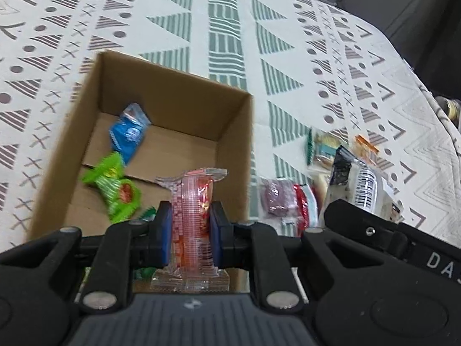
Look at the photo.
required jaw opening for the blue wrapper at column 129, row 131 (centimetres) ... 3.4
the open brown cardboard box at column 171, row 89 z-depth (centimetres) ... 30.6
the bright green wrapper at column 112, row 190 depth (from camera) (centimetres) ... 28.4
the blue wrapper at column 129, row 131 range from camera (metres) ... 0.311
